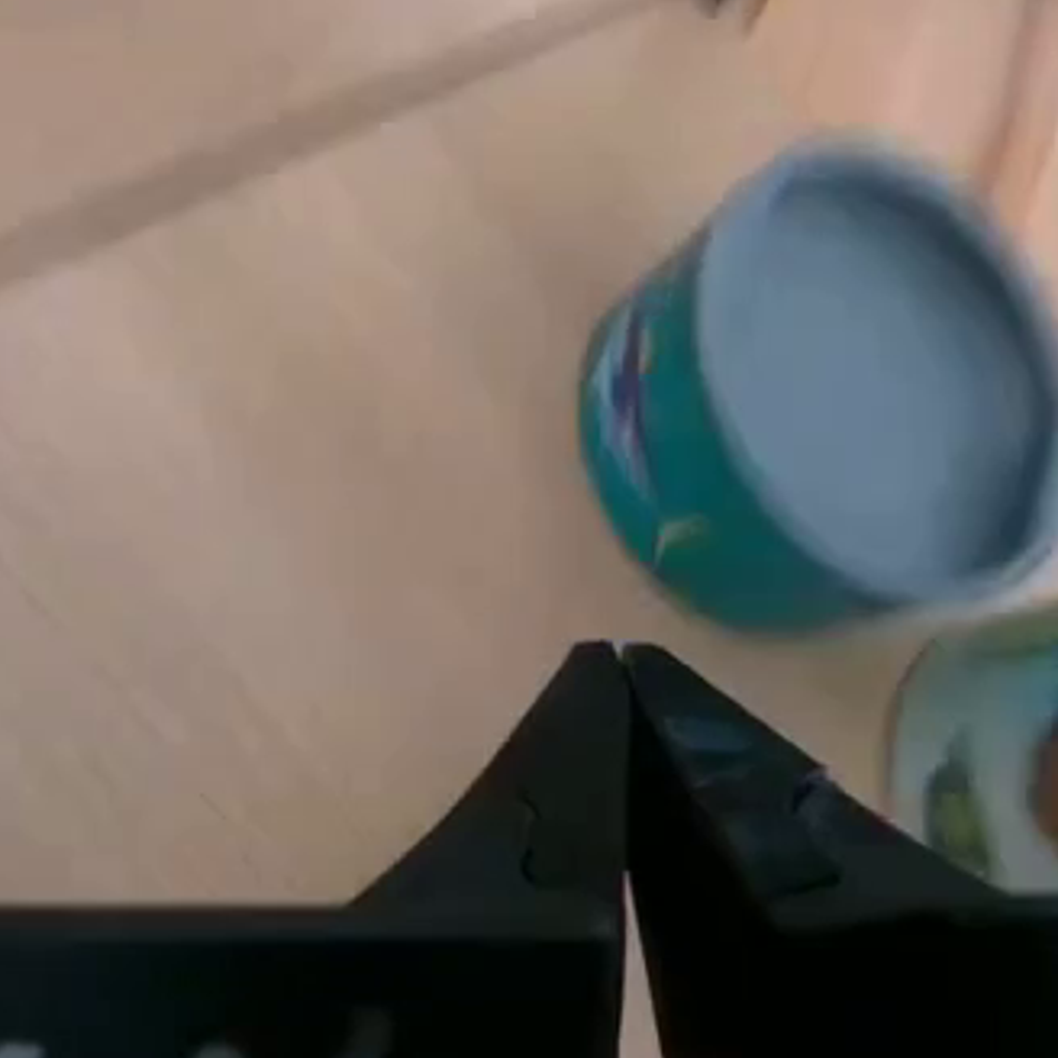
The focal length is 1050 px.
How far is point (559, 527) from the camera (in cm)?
15.0
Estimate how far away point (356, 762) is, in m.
0.129
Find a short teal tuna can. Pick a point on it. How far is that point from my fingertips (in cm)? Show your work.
Where the fingertips would meet: pixel (629, 683), depth ≈ 10.9 cm
Short teal tuna can: pixel (833, 437), depth ≈ 13.9 cm
Ahead = object depth - fingertip depth = 13.9 - 10.9 = 3.0 cm
Right of the fingertips ≈ 3.0 cm
Down from the fingertips ≈ -2.7 cm
Distance = sqrt(ahead^2 + right^2 + down^2) = sqrt(3.0^2 + 3.0^2 + (-2.7)^2) = 5.0 cm
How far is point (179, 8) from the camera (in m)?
0.197
